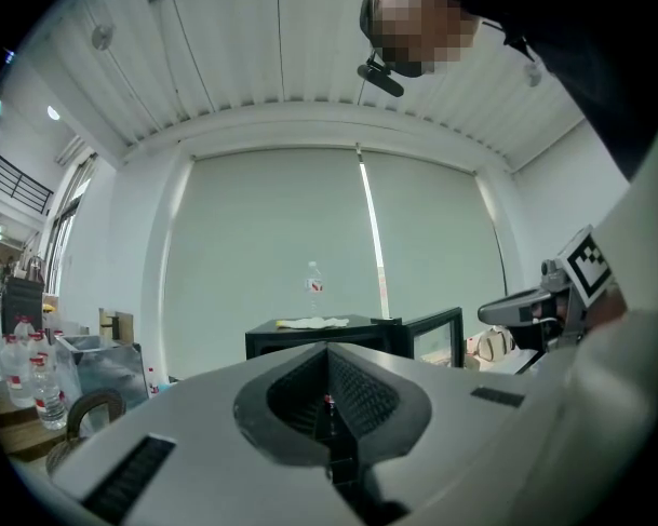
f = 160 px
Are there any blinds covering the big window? Yes, pale blinds
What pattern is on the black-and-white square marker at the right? Checkered
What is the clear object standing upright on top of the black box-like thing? A plastic bottle
What's the depth to the spot located at (325, 334)? 379mm
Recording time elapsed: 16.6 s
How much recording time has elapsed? 16.6 seconds
I'd like to know the distance between the point at (175, 274) and the point at (412, 179). 2392mm
How far are the point at (193, 338) and the spot located at (325, 334) from each other? 1248mm
